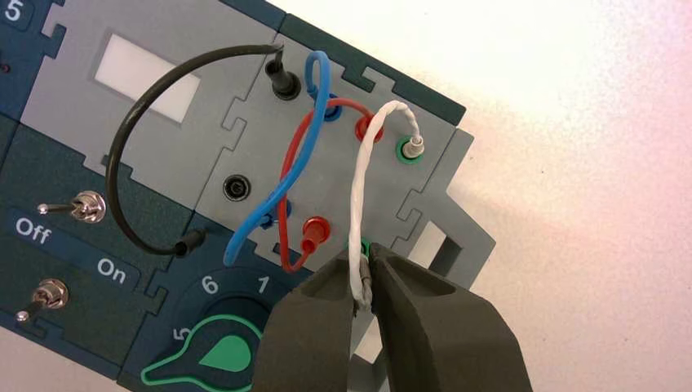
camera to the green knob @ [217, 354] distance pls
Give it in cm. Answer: 16.6 centimeters
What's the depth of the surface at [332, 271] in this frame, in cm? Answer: 10.5 centimeters
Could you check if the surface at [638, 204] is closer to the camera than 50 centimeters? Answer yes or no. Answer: yes
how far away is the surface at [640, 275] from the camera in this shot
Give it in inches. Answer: 10.5 inches
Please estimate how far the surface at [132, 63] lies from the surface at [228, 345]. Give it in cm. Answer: 14.7 centimeters
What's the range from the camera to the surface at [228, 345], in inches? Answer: 6.5 inches
